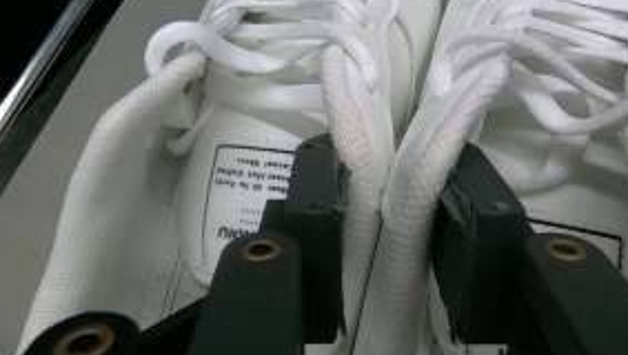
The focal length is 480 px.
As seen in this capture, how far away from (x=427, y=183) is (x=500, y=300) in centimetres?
2.4

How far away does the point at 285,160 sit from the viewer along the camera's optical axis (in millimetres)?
141

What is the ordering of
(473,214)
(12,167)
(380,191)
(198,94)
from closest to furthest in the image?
(473,214)
(380,191)
(198,94)
(12,167)

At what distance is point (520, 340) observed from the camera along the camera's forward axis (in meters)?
0.072

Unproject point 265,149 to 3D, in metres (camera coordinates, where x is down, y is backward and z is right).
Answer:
(-0.008, -0.145, -0.014)

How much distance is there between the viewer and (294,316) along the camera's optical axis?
6.0 cm

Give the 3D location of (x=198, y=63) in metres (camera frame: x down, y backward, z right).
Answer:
(-0.032, -0.135, -0.032)

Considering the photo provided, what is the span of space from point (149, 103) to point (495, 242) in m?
0.087

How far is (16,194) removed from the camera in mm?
241

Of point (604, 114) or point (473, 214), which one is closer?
point (473, 214)

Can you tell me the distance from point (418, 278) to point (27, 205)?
8.46 inches

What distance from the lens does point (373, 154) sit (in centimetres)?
9.9

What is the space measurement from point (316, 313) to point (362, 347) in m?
0.018

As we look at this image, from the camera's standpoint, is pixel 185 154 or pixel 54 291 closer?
pixel 54 291

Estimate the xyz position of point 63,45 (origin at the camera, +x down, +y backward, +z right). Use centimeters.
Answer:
(-7.2, -26.6, -13.6)

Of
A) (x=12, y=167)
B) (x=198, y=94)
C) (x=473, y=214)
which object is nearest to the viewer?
(x=473, y=214)

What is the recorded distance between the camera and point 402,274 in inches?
3.54

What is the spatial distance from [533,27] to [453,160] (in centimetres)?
6.0

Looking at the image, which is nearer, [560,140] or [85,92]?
[560,140]

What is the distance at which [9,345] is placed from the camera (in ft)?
0.708

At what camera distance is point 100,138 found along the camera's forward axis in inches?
4.38

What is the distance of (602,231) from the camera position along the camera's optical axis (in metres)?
0.109
